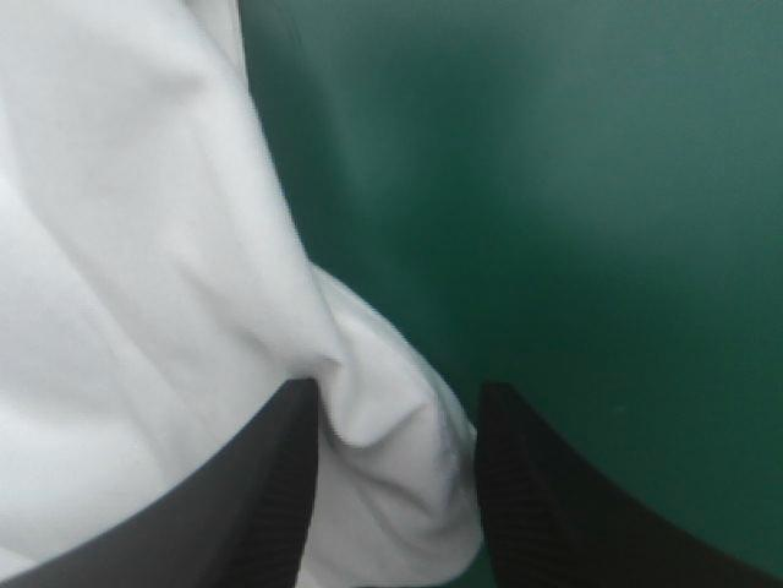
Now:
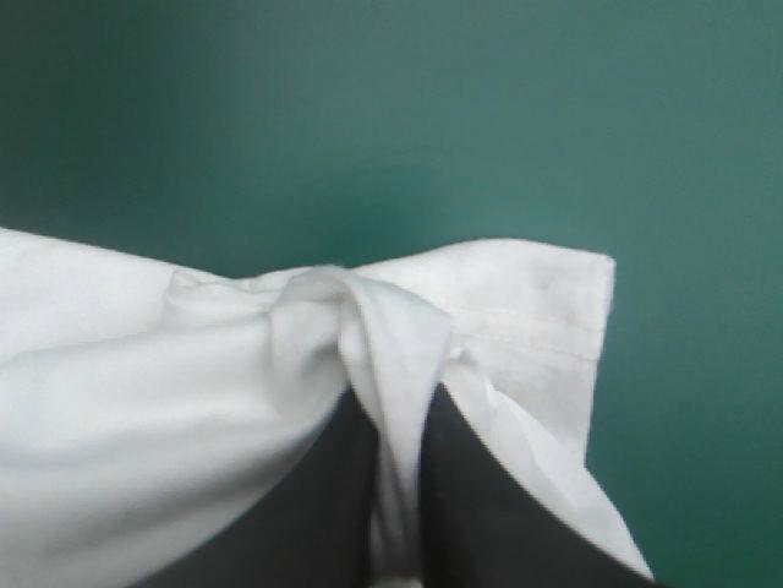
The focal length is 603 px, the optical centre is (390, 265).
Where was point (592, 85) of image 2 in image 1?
out of view
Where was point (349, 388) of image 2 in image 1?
moved
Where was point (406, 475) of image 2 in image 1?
moved
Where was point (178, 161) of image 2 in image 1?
out of view
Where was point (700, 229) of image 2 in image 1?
out of view
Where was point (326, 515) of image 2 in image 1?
on the gripper
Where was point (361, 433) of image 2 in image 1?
on the gripper
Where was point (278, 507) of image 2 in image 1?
on the gripper
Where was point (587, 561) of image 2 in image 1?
on the gripper
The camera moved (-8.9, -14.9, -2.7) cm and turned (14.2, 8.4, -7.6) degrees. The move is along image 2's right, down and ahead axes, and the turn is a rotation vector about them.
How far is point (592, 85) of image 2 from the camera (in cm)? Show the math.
Match in image 1: out of view, so can't triangulate
Depth by eye ≈ 14.2 cm
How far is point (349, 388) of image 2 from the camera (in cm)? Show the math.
Match in image 1: it moved, so can't triangulate
Depth by eye ≈ 11.6 cm
